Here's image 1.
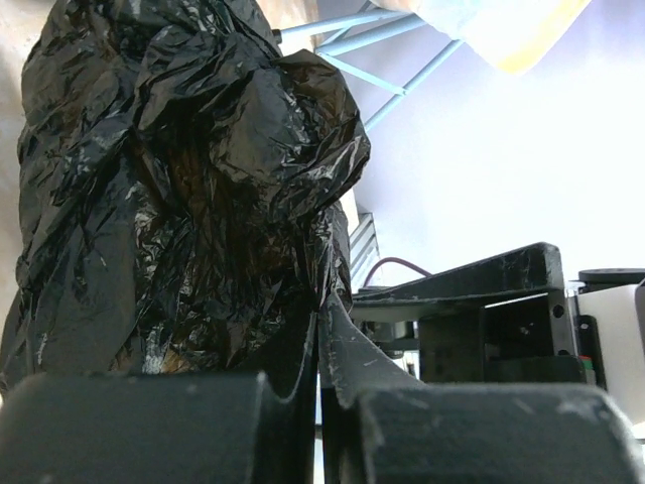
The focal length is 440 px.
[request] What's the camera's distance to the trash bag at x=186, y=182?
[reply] 14.3 centimeters
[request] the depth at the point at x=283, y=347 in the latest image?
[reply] 9.2 centimeters
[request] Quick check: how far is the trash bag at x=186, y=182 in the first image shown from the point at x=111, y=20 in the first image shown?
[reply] 6.1 centimeters
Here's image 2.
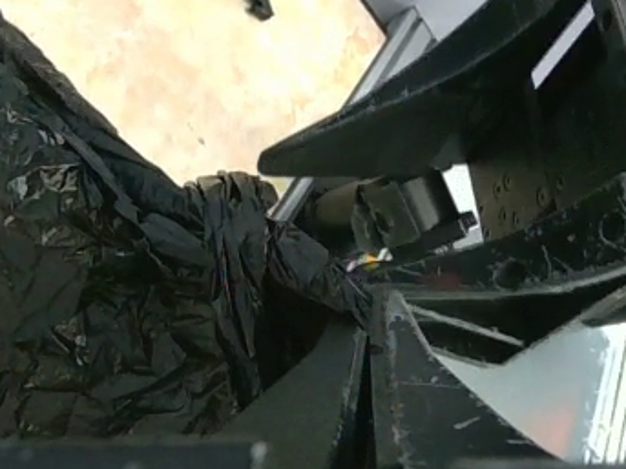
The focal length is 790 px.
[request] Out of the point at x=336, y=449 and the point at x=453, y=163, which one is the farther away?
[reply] the point at x=453, y=163
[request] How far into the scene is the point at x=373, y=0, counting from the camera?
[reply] 86.3 centimeters
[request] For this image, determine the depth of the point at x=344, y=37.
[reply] 77.6 centimeters
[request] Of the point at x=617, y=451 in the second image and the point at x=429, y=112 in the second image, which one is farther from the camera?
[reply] the point at x=617, y=451 in the second image
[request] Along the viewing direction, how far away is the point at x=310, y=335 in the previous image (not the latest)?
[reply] 10.1 centimeters
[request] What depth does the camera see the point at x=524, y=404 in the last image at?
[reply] 85.9 centimeters
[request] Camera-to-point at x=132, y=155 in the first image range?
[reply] 14.0 centimeters
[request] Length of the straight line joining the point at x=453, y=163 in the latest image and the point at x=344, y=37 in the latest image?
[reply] 53.3 centimeters
